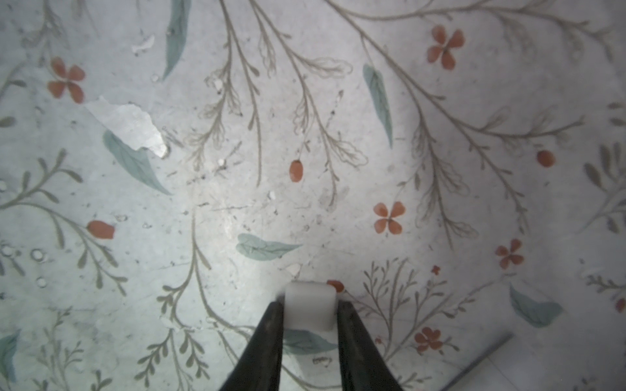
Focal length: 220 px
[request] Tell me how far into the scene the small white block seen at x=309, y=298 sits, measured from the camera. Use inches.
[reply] around 3.7 in
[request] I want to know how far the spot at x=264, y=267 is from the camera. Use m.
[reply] around 0.093 m
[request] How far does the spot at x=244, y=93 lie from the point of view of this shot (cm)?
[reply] around 8.2 cm
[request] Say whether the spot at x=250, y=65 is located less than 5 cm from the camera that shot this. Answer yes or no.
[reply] no
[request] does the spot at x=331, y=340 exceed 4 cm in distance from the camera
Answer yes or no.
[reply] yes
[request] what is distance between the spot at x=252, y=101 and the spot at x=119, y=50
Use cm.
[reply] around 5.0 cm
